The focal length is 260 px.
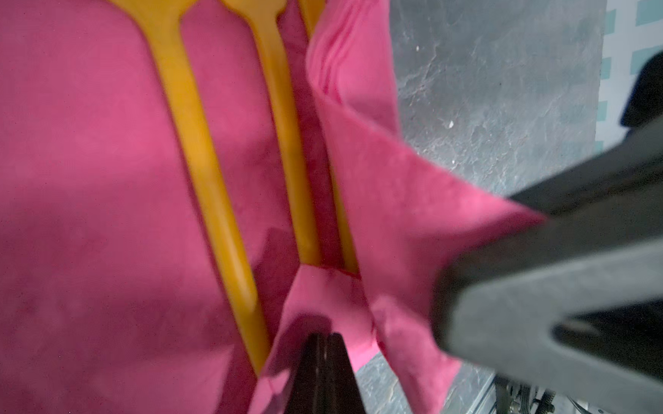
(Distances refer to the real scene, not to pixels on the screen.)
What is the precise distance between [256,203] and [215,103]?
30 mm

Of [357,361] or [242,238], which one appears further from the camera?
[357,361]

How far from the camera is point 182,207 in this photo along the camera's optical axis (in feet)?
0.227

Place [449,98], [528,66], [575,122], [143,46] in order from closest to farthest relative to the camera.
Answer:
[143,46], [449,98], [528,66], [575,122]

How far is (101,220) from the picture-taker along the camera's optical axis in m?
0.059

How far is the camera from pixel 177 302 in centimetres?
7.1

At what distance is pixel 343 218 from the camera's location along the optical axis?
103 mm

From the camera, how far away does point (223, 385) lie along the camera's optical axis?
0.269 feet

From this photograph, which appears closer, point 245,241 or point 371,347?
point 245,241

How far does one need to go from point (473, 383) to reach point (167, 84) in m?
0.273

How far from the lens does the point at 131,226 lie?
0.206 ft

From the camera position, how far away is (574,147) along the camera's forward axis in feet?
1.107

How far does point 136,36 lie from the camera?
0.192ft

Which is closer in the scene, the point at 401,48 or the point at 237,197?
the point at 237,197

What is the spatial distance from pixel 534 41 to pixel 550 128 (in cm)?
9.1

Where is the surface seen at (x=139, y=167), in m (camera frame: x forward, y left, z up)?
(0.062, 0.048, 0.009)

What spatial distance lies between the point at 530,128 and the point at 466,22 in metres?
0.134

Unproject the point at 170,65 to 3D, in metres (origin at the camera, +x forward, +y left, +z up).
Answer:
(0.060, 0.039, 0.032)

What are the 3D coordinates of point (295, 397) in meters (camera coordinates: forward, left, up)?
(0.064, 0.009, -0.045)

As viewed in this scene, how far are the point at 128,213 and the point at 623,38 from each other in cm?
62.9

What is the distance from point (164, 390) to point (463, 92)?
0.190m

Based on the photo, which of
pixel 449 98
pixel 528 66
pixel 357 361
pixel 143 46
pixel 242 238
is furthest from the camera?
pixel 528 66

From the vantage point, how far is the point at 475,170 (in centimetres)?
17.6
